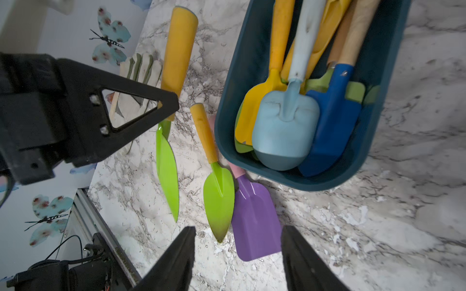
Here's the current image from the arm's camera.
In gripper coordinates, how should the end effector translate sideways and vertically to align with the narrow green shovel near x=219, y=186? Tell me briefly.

It's 1.0in left and 3.6in down in the gripper's frame.

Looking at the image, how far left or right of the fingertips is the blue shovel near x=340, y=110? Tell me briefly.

It comes to 4.8in right.

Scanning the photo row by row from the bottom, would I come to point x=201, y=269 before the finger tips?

Yes.

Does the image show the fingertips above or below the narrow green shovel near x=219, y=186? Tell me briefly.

The fingertips appear below the narrow green shovel near x=219, y=186 in the image.

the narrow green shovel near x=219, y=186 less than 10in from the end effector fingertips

yes

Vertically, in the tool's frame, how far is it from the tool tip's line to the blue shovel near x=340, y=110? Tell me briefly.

You need 1.4in up.

